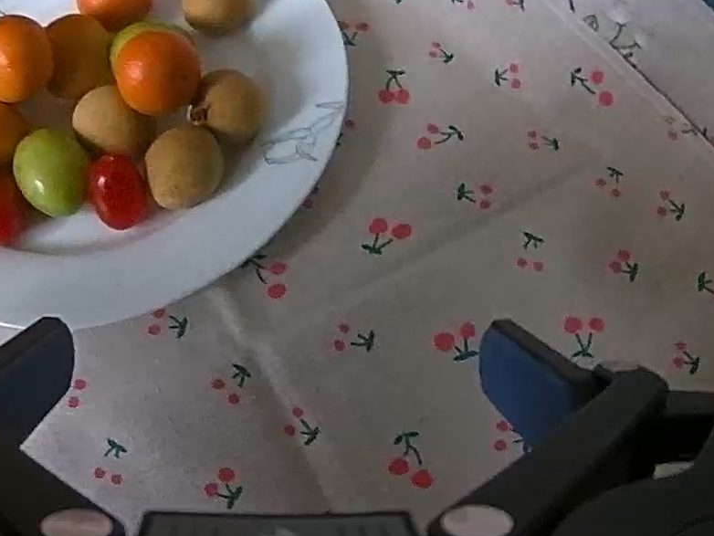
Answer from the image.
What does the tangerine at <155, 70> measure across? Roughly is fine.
0.03 meters
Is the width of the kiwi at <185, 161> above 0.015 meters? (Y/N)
Y
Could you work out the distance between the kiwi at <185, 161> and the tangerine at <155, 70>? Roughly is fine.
0.03 meters
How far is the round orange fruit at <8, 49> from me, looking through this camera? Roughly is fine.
0.23 meters
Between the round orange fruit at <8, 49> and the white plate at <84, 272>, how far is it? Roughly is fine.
0.08 meters
